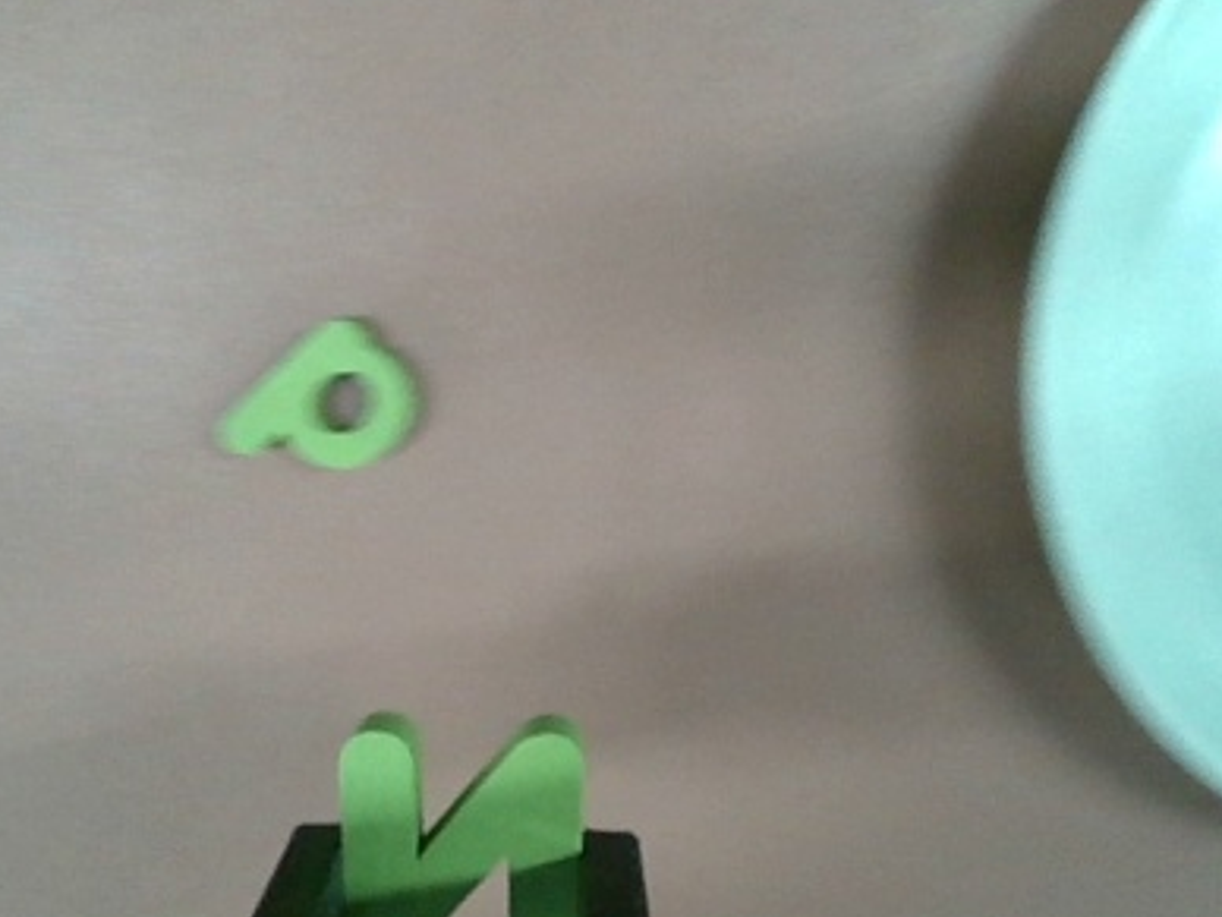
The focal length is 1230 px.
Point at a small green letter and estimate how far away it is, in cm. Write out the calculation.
Location: (518, 820)
Endpoints: (344, 841), (581, 841)
Span in the image = 581 - 344 = 237 px
Physical span ≈ 2.9 cm
Distance from the camera = focal length * physical span / span in the image = 1230 * 2.9 / 237 = 15.1 cm
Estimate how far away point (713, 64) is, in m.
0.215
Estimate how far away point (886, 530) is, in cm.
23.1
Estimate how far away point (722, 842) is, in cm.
24.4
